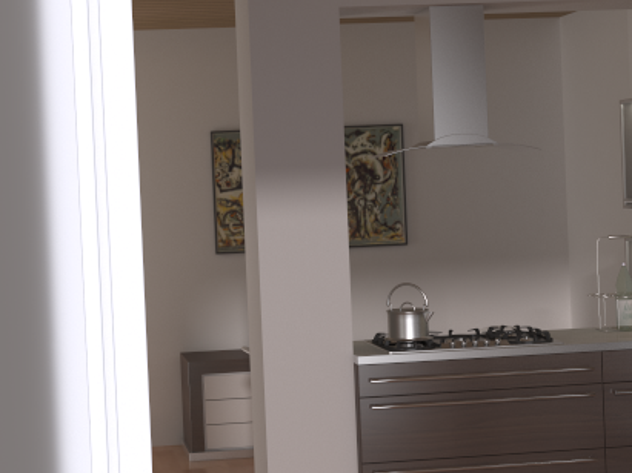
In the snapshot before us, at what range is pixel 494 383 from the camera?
239 inches

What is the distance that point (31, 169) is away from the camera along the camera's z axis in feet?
7.75

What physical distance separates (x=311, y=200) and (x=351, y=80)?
316 centimetres

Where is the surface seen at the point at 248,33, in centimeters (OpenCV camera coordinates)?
(-30, -89, 593)

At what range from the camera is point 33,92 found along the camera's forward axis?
92.8 inches

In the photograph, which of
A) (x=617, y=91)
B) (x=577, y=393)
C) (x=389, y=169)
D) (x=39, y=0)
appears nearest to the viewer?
(x=39, y=0)

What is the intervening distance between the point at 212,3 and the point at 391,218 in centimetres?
214

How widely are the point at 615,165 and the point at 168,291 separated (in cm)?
290

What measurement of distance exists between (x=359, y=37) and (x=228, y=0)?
1.64m

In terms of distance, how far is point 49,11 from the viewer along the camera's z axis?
2.36 m

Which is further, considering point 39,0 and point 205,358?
point 205,358

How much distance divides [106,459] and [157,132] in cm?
647

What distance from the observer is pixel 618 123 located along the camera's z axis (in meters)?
8.43

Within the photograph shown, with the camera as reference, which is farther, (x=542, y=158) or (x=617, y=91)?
(x=542, y=158)

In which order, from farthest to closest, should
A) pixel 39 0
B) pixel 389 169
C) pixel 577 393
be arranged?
pixel 389 169
pixel 577 393
pixel 39 0

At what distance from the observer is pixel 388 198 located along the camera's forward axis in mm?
9054

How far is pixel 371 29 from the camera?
9.02 metres

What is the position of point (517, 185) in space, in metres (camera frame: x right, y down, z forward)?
(1.33, -0.34, 9.24)

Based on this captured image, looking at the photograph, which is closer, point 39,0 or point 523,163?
point 39,0

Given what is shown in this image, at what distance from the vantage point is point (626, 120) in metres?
7.58

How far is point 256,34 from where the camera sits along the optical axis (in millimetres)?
5906

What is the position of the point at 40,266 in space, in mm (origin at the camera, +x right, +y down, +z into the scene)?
(-484, 53, 2370)

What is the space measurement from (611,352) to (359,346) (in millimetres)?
1112
